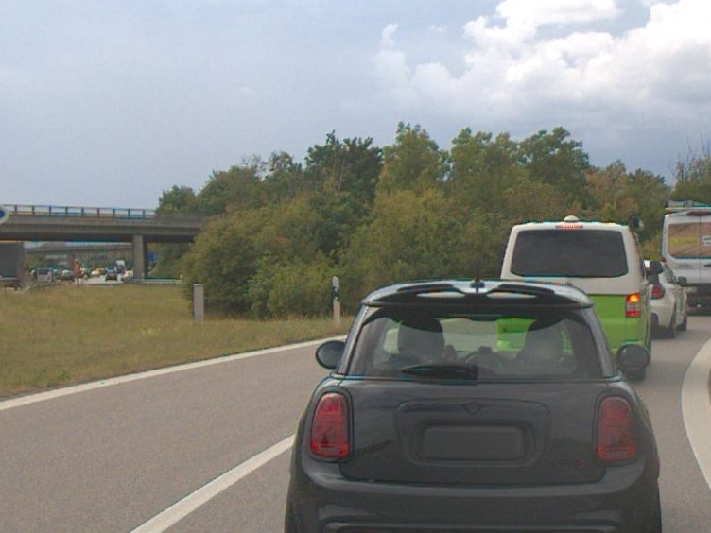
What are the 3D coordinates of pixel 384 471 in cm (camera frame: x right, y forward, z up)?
(13, 659, -84)

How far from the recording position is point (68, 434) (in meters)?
13.5

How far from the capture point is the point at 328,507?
21.7ft

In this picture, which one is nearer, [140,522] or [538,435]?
[538,435]

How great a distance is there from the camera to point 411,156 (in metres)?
72.2

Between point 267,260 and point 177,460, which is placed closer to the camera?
point 177,460

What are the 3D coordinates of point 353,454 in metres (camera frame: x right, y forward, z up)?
(-0.01, 6.69, -0.78)

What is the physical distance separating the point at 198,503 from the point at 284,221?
57.0m

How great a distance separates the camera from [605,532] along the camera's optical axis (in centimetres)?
660

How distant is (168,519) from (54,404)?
7391 mm

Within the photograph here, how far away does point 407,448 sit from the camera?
261 inches

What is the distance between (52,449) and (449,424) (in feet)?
21.4

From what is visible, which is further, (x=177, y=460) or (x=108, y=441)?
(x=108, y=441)

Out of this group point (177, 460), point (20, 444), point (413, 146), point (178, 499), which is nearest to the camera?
point (178, 499)

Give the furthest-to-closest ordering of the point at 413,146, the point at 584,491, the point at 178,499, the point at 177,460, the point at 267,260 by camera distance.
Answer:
1. the point at 413,146
2. the point at 267,260
3. the point at 177,460
4. the point at 178,499
5. the point at 584,491

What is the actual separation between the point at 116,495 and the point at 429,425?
4.01 m

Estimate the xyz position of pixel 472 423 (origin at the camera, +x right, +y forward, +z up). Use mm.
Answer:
(505, 6597, -651)

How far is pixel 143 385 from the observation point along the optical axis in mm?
18623

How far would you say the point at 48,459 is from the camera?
1192 centimetres

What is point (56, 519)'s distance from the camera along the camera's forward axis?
30.3ft

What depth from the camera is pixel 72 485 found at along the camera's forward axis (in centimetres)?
1055

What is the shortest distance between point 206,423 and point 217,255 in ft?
150

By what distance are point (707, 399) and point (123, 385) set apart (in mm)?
7010
